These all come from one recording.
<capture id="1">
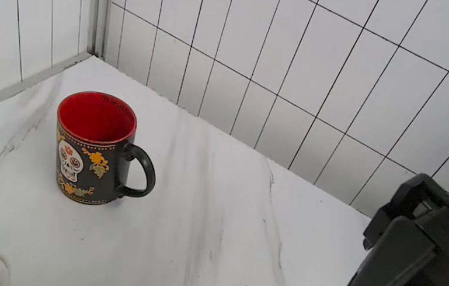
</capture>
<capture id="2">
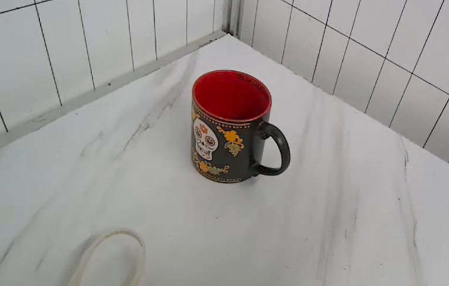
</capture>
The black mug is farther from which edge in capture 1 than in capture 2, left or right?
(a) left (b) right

b

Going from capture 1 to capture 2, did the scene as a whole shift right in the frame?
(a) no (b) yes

b

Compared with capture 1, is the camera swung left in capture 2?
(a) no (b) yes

b

